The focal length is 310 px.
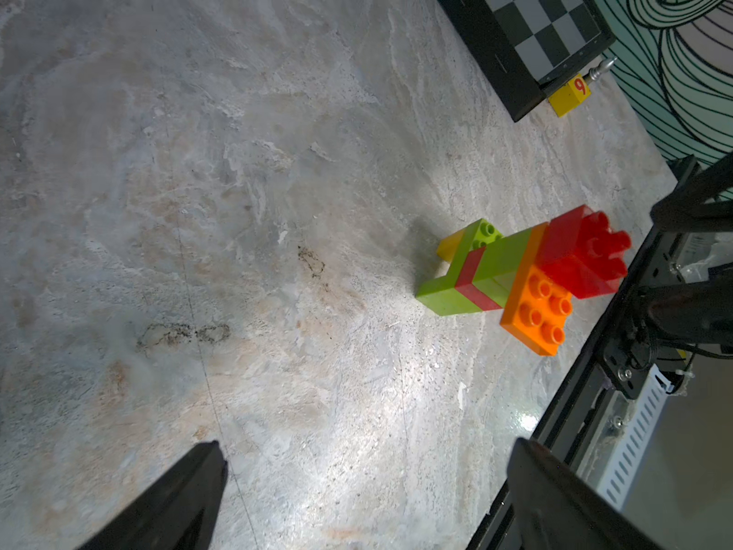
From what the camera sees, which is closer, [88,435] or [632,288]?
[88,435]

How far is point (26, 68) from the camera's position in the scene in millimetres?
205

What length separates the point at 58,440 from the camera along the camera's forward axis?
17.9cm

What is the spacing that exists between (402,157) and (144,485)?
30.8cm

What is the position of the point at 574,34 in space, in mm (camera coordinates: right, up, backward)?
(243, 264, -367)

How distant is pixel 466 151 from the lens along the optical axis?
332mm

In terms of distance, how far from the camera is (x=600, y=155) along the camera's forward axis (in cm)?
41.8

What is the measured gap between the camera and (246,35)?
0.26 m

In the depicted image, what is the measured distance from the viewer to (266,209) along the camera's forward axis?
9.68 inches

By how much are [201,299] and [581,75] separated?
51.1cm

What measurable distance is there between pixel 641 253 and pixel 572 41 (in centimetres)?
26.6

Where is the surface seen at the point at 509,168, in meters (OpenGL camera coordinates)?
(0.161, 0.112, -0.351)

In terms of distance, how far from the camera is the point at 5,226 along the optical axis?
0.19 meters

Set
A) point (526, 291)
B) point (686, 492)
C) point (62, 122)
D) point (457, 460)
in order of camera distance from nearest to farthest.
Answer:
point (526, 291), point (62, 122), point (457, 460), point (686, 492)

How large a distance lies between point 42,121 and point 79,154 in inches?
1.10

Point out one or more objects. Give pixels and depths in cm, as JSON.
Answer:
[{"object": "small yellow numbered cube", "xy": [571, 96], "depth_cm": 37.4}, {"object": "giraffe", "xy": [525, 277], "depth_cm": 18.4}]

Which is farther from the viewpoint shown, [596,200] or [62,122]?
[596,200]

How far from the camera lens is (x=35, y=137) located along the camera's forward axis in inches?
7.88
